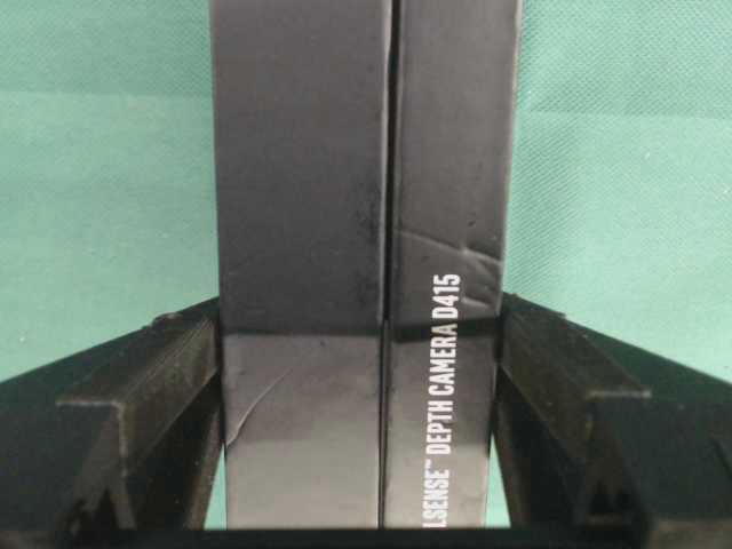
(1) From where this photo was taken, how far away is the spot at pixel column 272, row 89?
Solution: 0.112m or so.
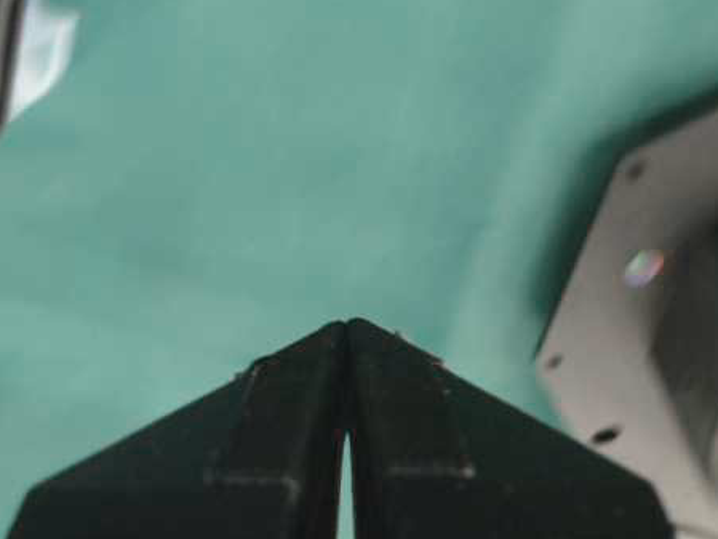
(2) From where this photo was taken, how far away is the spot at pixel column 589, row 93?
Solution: 0.384m or so.
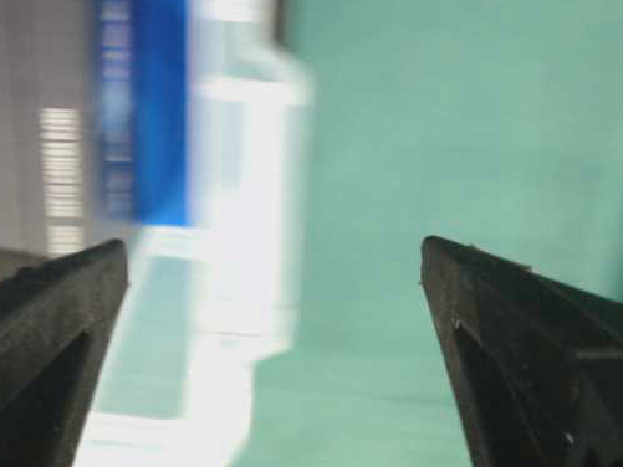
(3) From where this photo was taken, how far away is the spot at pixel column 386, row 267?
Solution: 0.412m or so.
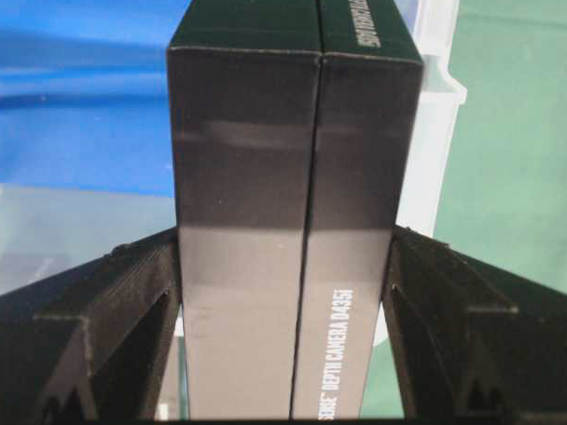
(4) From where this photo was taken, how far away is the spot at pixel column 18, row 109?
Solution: 0.399m or so.
